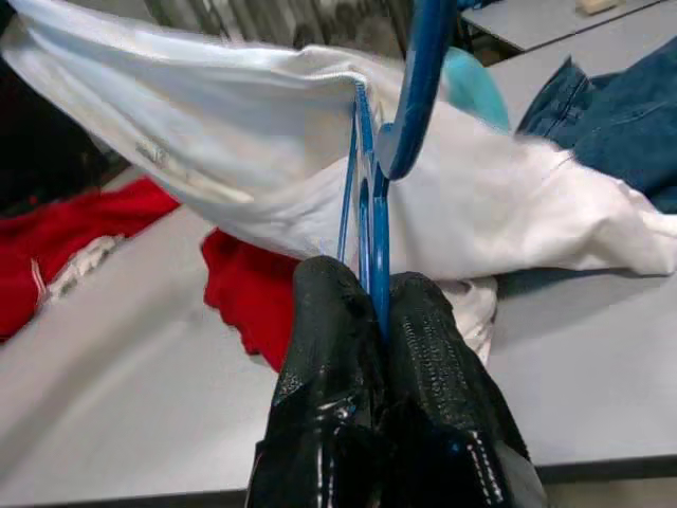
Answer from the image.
Question: Which is nearer to the camera, would you say: the spot at pixel 154,447 or the white cloth @ 213,148?
1. the spot at pixel 154,447
2. the white cloth @ 213,148
Answer: 2

Question: Range to the spot at pixel 516,168?
1. 7.3 centimetres
2. 24.7 centimetres
3. 13.5 centimetres
Answer: 2

Question: From the camera's viewpoint, is the spot at pixel 404,147 closer in than the spot at pixel 250,290?
1. No
2. Yes
Answer: 2

Question: Need depth of the spot at pixel 554,194 from the camera.
1. 24.2 centimetres
2. 49.0 centimetres
Answer: 1

Question: Report the point-to-point distance between the white cloth @ 213,148 and the spot at pixel 404,147.
1. 9.9 centimetres
2. 20.1 centimetres
3. 4.9 centimetres
4. 2.4 centimetres
Answer: 2

